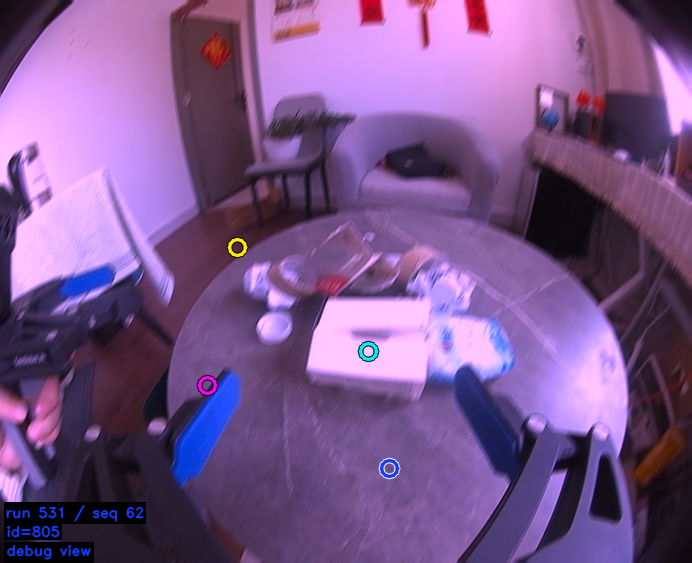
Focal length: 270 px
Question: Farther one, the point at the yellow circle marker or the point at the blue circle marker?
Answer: The point at the yellow circle marker.

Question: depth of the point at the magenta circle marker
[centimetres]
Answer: 19 cm.

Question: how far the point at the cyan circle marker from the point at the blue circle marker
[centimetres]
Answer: 8 cm.

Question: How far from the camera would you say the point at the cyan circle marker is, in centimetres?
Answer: 16 cm.

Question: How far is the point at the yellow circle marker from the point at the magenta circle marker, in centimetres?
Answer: 145 cm.

